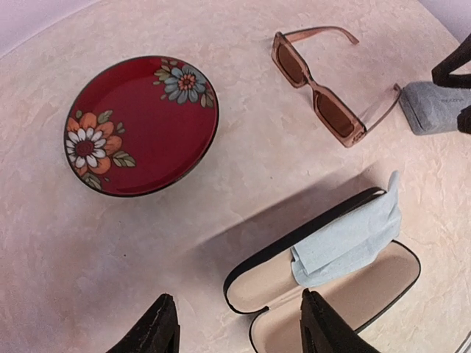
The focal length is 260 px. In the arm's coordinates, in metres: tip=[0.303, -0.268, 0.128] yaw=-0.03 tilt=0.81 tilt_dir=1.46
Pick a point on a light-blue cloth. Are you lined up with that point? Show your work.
Light-blue cloth: at (350, 242)
Spot straight below the gripper: (230, 290)
Gap right in the picture ≈ 0.101 m
Gap up in the picture ≈ 0.030 m
Picture right, in the arm's axes = (cos(yaw), sin(yaw)) = (cos(-0.03), sin(-0.03)) = (1.000, -0.030)
Picture up, in the arm's axes = (-sin(yaw), cos(yaw)) = (0.030, 1.000)
Move = gap right · picture right + gap up · picture up = 0.101 · (1.000, -0.030) + 0.030 · (0.030, 1.000) = (0.102, 0.027) m
Goal = tip + move = (0.303, -0.268) + (0.102, 0.027) = (0.405, -0.241) m
Distance to move = √(0.102² + 0.027²) = 0.106 m
Lined up (within 0.02 m)? 0.106 ≥ 0.02, so no
